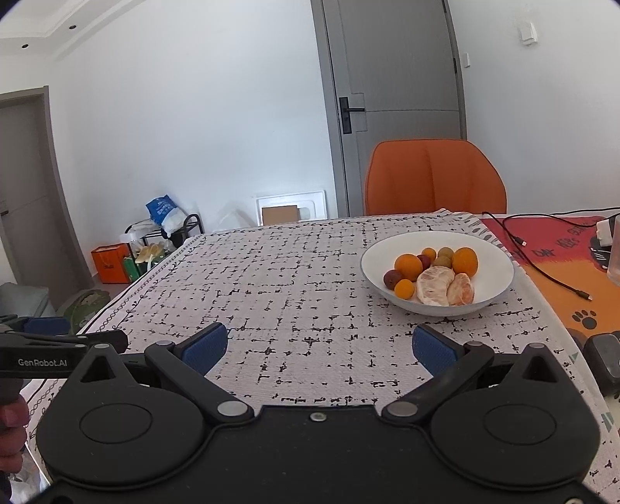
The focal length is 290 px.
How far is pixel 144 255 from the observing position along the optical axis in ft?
6.483

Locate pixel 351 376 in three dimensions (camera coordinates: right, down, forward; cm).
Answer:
(3.1, 11.3, 25.3)

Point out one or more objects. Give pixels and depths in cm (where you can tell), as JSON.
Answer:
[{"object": "patterned tablecloth", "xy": [302, 279], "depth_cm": 43.1}, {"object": "orange chair", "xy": [434, 176], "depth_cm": 87.1}, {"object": "black cable", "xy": [546, 276]}, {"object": "white bowl", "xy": [496, 268], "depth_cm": 33.6}, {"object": "red-orange mat", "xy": [558, 252], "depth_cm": 39.8}]

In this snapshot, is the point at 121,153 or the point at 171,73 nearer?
the point at 171,73

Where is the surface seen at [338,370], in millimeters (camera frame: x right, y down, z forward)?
(19, 110, 262)

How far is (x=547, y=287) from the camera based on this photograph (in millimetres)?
319

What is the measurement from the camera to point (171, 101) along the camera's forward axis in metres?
1.664

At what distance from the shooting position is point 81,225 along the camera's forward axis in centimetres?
206.0

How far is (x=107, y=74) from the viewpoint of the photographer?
1.540 metres

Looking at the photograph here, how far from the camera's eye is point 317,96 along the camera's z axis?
1603 millimetres

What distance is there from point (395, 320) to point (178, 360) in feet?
0.917

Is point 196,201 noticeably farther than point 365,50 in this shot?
Yes

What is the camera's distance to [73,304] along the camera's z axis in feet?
6.214

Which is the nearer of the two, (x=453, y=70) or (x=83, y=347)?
(x=83, y=347)

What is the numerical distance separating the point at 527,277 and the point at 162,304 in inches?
21.26

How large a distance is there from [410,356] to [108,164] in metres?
2.612

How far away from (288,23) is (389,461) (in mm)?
2041

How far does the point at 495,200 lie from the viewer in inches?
30.74
